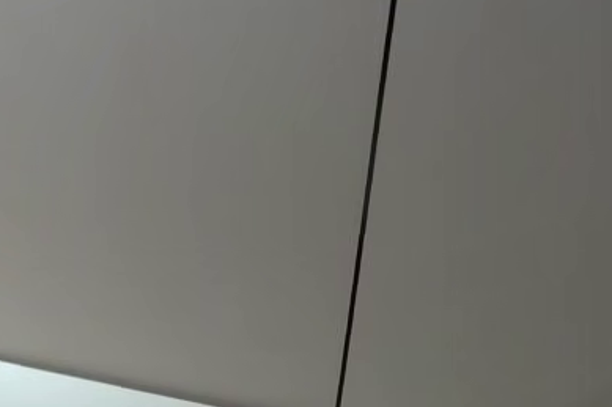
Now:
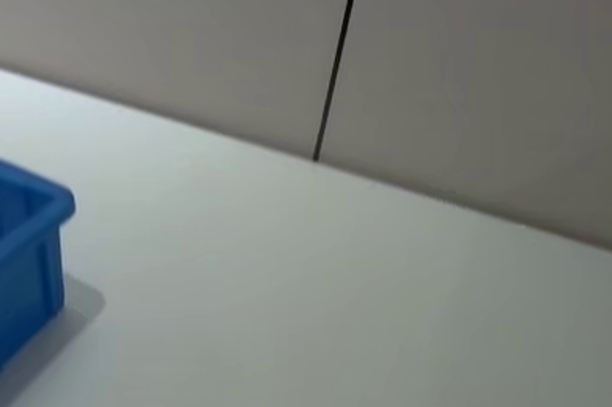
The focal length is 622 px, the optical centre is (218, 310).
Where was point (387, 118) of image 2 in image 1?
[396, 390]
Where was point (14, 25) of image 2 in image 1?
[52, 332]
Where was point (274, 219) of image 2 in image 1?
out of view
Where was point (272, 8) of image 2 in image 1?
[286, 311]
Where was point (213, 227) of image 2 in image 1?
out of view
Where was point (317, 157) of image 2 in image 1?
out of view
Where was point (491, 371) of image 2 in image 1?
out of view
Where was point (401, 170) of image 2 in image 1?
out of view
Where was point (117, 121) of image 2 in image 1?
out of view
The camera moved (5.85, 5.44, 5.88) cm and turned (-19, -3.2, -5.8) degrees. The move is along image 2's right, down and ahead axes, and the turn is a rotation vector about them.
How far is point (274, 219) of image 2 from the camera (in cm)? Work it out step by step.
Same point in image 1: out of view, so can't triangulate
Depth ≈ 44.0 cm
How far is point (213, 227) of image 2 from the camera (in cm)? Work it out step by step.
Same point in image 1: out of view, so can't triangulate
Depth ≈ 42.6 cm
